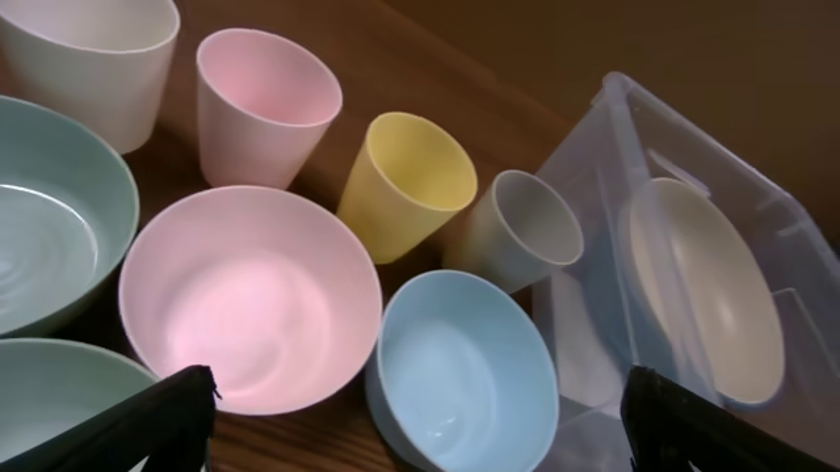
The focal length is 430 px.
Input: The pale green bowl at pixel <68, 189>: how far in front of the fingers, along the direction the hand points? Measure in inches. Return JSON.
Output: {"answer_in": 5.5}
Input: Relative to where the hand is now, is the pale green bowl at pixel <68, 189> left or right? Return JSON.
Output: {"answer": "left"}
